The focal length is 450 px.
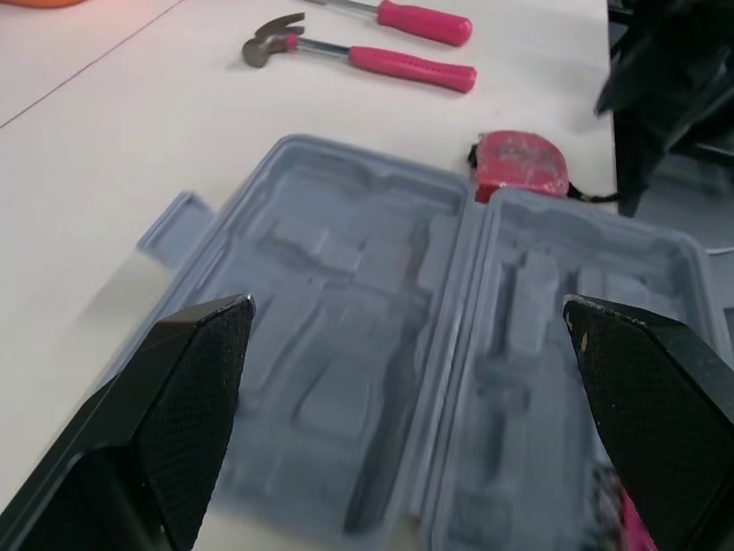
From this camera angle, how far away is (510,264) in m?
0.234

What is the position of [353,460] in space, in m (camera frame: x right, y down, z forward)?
(-0.005, 0.072, 0.173)

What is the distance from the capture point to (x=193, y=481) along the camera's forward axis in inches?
2.66

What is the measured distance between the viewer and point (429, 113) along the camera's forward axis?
34.1 centimetres

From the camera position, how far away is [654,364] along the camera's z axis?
0.069m

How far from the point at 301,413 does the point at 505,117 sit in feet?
0.894

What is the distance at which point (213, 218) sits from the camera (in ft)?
0.768

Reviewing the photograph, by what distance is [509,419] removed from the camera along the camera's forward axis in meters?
0.185

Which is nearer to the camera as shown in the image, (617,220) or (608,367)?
(608,367)

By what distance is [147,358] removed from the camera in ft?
0.216

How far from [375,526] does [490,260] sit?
13.3 centimetres

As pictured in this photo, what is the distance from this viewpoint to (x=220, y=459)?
0.259 feet

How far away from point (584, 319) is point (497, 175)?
0.647ft

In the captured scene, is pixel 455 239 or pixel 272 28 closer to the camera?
pixel 455 239

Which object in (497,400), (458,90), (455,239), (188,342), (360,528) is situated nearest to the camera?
(188,342)

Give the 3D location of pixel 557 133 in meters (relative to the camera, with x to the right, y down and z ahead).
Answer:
(0.142, -0.105, 0.333)

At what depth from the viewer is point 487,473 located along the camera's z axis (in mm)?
171

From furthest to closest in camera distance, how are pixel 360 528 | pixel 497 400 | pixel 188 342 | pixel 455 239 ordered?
pixel 455 239 → pixel 497 400 → pixel 360 528 → pixel 188 342

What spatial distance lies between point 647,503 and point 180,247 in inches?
8.14

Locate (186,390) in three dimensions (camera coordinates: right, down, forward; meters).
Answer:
(-0.027, 0.017, 0.066)

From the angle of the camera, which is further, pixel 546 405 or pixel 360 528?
pixel 546 405

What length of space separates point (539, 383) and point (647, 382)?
131 mm
